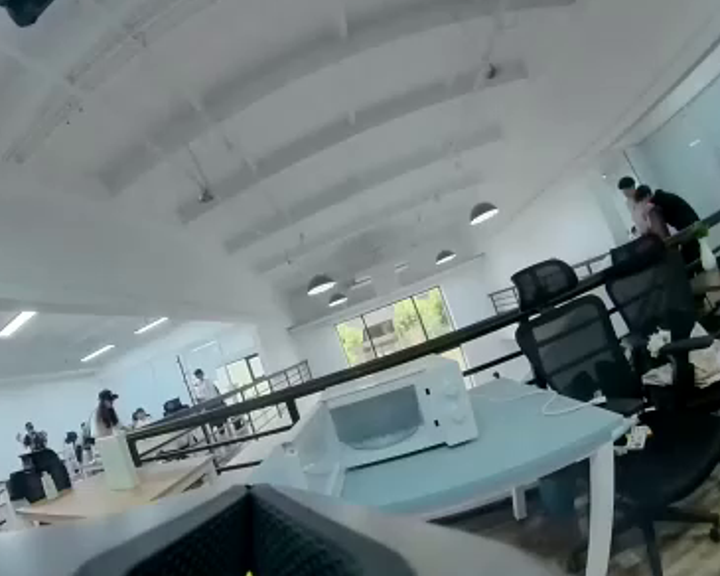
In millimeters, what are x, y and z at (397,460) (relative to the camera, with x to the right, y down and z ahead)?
(146, 528, 874)

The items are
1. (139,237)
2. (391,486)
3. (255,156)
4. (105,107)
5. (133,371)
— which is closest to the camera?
(391,486)

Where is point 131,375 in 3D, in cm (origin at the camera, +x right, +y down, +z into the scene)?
(-421.0, 158.3, 429.0)

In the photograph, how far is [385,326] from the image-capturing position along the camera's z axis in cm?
616.3

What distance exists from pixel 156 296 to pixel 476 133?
5.801 meters

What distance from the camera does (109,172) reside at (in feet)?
7.812

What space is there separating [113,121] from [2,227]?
1.358m

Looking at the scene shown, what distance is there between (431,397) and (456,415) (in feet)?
0.299

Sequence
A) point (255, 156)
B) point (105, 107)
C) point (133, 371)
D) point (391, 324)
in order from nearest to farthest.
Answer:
1. point (105, 107)
2. point (255, 156)
3. point (133, 371)
4. point (391, 324)

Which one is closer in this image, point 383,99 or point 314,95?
point 314,95

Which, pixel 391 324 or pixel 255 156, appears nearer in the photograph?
pixel 255 156

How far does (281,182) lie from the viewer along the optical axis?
444.1cm

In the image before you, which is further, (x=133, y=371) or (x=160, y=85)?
(x=133, y=371)

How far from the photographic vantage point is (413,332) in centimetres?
617.8

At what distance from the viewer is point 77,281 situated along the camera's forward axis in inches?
75.72

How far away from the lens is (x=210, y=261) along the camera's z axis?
4.636 m

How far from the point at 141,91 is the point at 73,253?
1.629m

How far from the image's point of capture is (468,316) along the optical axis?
6.415m

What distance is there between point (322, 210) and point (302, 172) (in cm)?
99.3

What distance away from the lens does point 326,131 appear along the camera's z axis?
3.957m

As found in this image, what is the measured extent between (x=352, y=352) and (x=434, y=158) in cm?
383.3

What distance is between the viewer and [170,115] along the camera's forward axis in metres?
2.326

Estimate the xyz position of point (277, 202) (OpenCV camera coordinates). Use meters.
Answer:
(-1.315, -1.472, 4.889)
